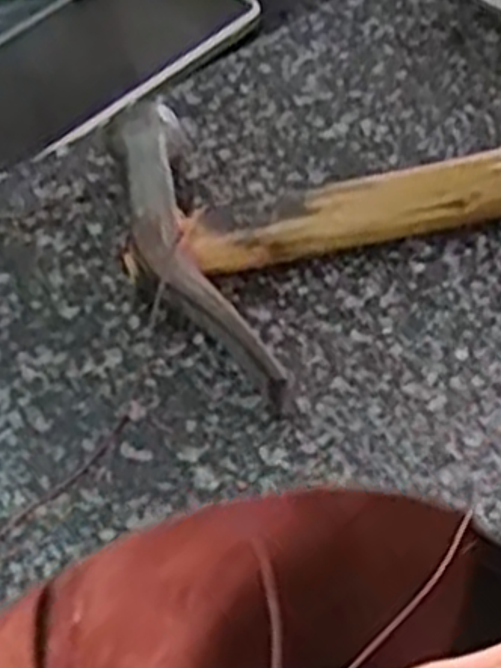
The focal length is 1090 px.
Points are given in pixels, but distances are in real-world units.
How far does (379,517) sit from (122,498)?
11.9 cm

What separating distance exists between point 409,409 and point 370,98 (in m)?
0.163

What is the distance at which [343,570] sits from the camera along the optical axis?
0.956ft

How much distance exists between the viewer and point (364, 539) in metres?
0.284

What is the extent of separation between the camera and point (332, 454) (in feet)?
1.231

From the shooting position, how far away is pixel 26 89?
1.962 feet

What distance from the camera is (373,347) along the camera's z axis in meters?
0.401

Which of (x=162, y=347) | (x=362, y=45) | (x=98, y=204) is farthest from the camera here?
(x=362, y=45)

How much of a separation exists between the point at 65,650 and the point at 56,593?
14 mm

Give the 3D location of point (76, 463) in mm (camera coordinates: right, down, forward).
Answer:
(-60, 45, 382)

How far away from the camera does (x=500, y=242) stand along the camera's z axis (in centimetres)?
43.0

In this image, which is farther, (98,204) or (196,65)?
(196,65)

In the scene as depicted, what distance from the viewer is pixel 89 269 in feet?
1.431

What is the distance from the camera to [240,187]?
18.05 inches

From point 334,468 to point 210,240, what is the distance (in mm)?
98

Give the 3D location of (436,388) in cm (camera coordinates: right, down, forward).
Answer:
(6.7, 1.9, 38.8)

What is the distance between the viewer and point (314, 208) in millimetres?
414

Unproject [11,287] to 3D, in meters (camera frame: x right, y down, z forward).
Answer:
(-0.091, -0.017, 0.434)

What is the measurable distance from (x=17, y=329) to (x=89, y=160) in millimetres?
91

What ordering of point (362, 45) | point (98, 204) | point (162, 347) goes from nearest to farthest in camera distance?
1. point (162, 347)
2. point (98, 204)
3. point (362, 45)

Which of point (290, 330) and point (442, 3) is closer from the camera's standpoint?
point (290, 330)

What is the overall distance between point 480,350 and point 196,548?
173 mm

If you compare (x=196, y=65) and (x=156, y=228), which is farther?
(x=196, y=65)
